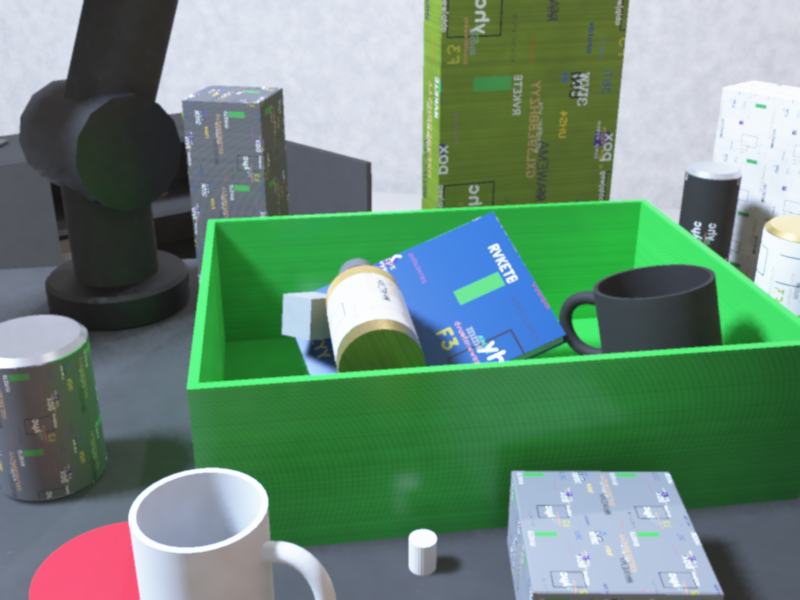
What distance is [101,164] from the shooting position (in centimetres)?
80.0

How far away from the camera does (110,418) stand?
719 millimetres

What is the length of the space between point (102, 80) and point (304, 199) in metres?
1.110

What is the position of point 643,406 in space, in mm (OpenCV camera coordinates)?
(154, 67, 574)

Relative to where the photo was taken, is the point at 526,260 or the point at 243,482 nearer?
the point at 243,482

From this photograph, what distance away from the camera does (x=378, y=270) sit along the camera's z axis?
656 mm

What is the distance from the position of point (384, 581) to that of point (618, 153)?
3.633 meters

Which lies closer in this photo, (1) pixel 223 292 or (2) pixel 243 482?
(2) pixel 243 482

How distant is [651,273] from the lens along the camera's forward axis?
2.189 feet

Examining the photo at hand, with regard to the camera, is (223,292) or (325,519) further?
(223,292)

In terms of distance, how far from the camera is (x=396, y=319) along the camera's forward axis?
58.6 cm

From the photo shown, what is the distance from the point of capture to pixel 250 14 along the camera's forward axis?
4.009m

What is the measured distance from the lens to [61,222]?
1.909m

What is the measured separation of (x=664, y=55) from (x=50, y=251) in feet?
9.133

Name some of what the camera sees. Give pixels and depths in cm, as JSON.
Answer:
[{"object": "block", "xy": [305, 316], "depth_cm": 67.5}, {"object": "cap", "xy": [422, 552], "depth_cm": 54.7}]

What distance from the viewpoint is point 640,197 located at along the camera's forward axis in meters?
4.018

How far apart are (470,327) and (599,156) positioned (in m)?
0.345

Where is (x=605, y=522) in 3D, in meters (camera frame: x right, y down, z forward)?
(0.116, 0.125, 0.513)
